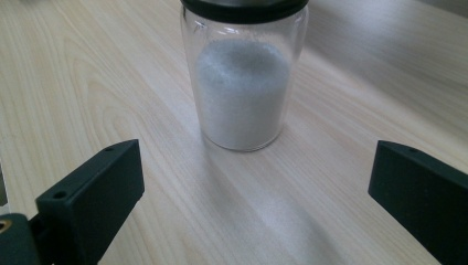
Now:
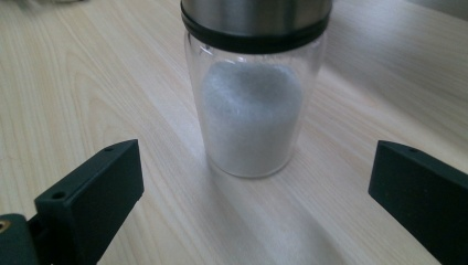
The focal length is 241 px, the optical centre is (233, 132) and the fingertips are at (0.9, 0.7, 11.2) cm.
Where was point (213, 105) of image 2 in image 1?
[207, 78]
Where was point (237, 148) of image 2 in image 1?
[230, 119]
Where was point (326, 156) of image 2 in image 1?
[312, 131]
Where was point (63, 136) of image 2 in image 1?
[64, 116]
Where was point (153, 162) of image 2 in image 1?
[151, 138]
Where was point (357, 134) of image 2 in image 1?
[342, 112]
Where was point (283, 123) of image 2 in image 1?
[271, 92]
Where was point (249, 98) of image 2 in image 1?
[239, 71]
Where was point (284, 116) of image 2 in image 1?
[272, 86]
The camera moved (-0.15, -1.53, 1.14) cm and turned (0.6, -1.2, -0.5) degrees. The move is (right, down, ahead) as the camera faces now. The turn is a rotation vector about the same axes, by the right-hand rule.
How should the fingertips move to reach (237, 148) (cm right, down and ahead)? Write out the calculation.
Match in image 1: (230, 119)
Lens distortion: small
Without the rotation = (230, 119) rotated by (-0.6, 1.2, 0.5) degrees = (235, 122)
Shift in y = 122 - 148 = -26 px
Pixels from centre = 122 - 132 = -10 px
Depth = (focal length * move down - pixels from centre * move ahead) / shift = (241 * (-1.53) - (-10) * 1.14) / (-26) = (-368.73 - (-11.4)) / (-26) = -357.33 / (-26) = 13.7 cm
Right of the camera = (x - centre x) * depth / focal length = (237 - 233) * 13.7 / 241 = 0.2 cm
Down from the camera = (y - centre y) * depth / focal length = (148 - 132) * 13.7 / 241 = 0.9 cm
Offset = (right, down, depth) - fingertips = (0.2, 0.9, 13.7) - (0.9, 0.7, 11.2) = (-0.7, 0.2, 2.5) cm
Between the fingers? no
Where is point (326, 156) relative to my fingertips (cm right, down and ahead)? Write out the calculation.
Match in image 1: (312, 131)
Lens distortion: small
Without the rotation = (312, 131) rotated by (-0.6, 1.2, 0.5) degrees = (318, 134)
Shift in y = 134 - 156 = -22 px
Pixels from centre = 134 - 132 = 2 px
Depth = (focal length * move down - pixels from centre * move ahead) / shift = (241 * (-1.53) - 2 * 1.14) / (-22) = (-368.73 - 2.28) / (-22) = -371.01 / (-22) = 16.9 cm
Right of the camera = (x - centre x) * depth / focal length = (326 - 233) * 16.9 / 241 = 6.5 cm
Down from the camera = (y - centre y) * depth / focal length = (156 - 132) * 16.9 / 241 = 1.7 cm
Offset = (right, down, depth) - fingertips = (6.5, 1.7, 16.9) - (0.9, 0.7, 11.2) = (5.6, 1.0, 5.7) cm
Between the fingers? no
